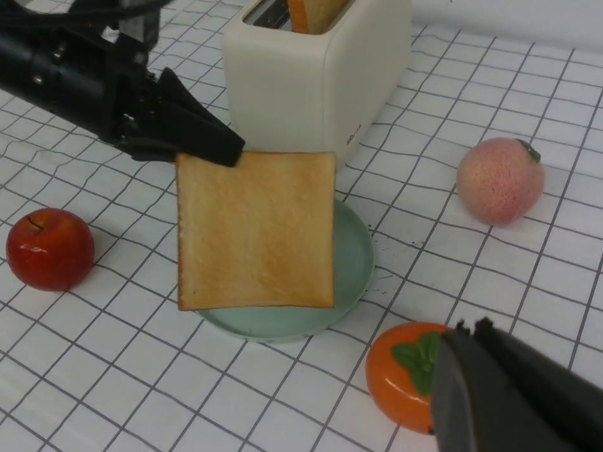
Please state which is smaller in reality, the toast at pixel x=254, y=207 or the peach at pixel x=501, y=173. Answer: the peach
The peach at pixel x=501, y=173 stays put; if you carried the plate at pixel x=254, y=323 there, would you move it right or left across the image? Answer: right
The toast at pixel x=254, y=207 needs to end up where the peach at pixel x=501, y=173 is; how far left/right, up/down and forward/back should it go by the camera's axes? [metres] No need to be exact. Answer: right 0.22 m, up 0.03 m and forward 0.08 m
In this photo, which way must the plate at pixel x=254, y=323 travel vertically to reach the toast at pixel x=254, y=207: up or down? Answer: up
